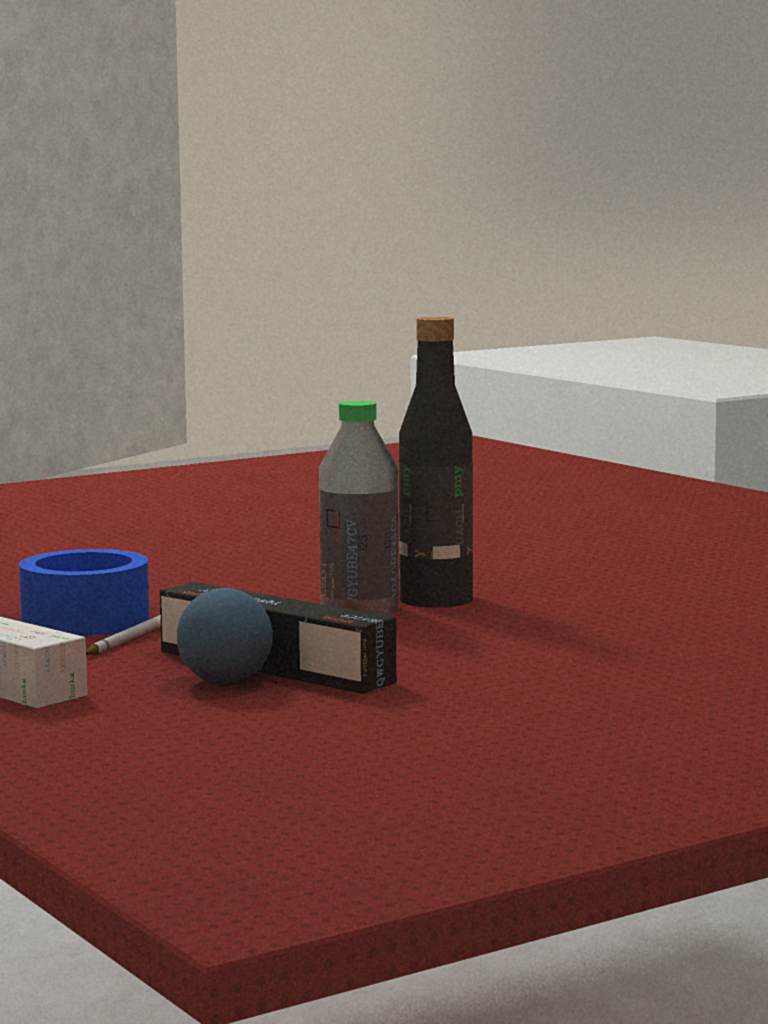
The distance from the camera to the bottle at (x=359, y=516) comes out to 1.6 meters.
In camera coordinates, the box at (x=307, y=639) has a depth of 1.5 meters.
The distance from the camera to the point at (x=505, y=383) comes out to 3.2 meters.
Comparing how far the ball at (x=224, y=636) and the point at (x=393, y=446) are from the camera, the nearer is the ball at (x=224, y=636).
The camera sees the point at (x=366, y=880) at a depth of 1.1 meters.
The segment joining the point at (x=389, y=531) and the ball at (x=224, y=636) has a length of 0.3 meters.
